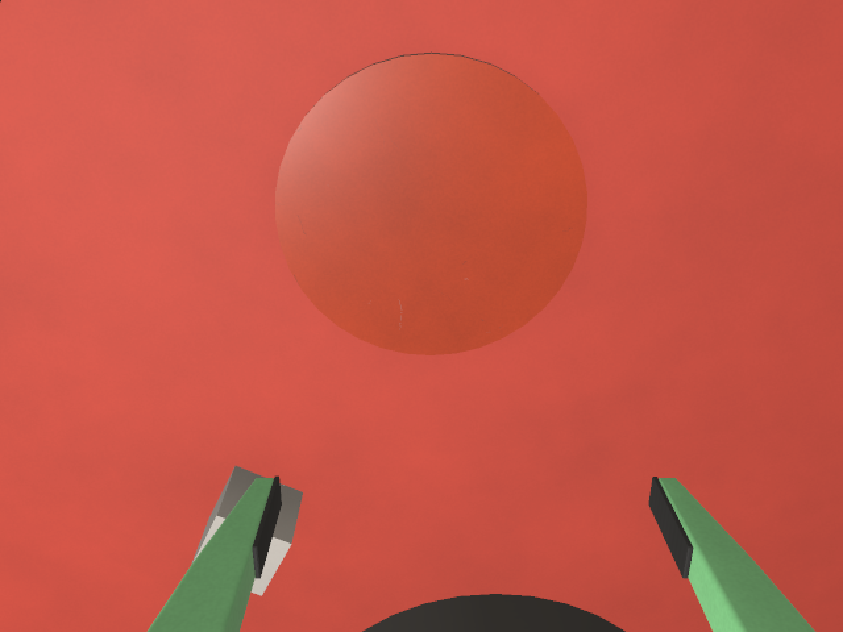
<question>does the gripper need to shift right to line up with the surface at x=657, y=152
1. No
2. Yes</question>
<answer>2.</answer>
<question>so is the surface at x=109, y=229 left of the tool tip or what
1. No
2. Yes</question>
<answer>2.</answer>
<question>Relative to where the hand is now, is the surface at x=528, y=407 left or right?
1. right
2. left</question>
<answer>1.</answer>
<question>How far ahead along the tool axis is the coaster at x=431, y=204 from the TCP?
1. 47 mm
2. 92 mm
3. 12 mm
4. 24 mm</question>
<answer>2.</answer>
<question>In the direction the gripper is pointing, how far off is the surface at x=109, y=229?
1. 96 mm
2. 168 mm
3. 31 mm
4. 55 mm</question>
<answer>1.</answer>
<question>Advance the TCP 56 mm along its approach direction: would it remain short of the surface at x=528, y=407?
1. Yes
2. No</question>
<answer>1.</answer>
